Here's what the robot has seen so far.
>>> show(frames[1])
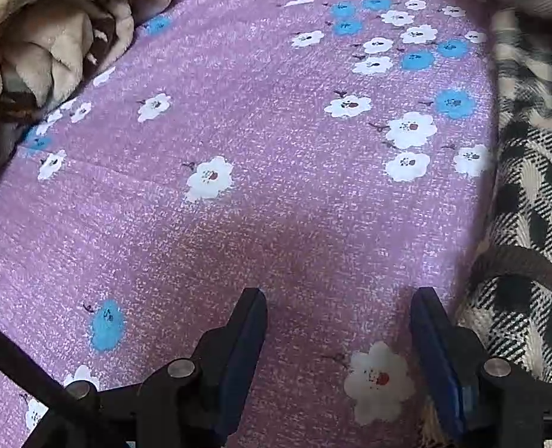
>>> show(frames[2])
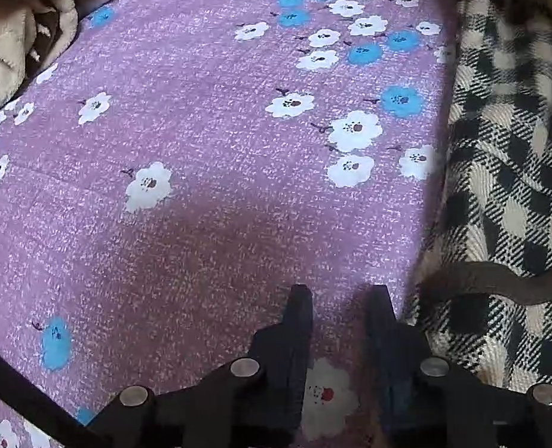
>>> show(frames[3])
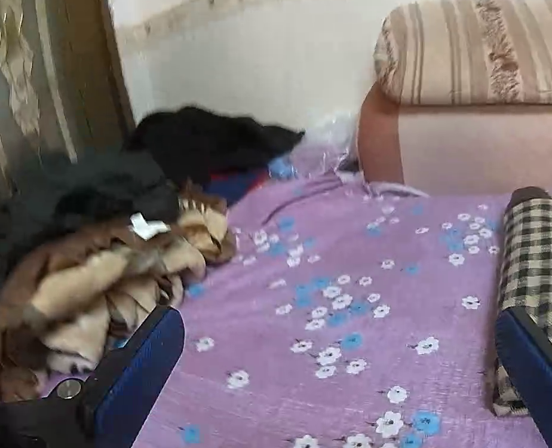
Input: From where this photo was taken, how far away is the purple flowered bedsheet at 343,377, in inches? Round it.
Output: 13 inches.
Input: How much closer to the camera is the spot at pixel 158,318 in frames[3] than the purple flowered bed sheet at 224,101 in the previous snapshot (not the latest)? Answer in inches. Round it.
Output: 3 inches.
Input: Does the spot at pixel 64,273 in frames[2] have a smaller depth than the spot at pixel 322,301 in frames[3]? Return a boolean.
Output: True
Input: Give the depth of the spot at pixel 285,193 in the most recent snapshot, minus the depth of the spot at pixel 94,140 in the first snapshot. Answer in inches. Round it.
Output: 19 inches.
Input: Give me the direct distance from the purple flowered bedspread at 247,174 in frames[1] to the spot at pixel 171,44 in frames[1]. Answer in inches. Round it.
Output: 6 inches.
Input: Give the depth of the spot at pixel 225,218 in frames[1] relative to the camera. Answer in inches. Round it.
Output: 6 inches.
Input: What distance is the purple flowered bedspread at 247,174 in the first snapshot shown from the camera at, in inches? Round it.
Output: 6 inches.
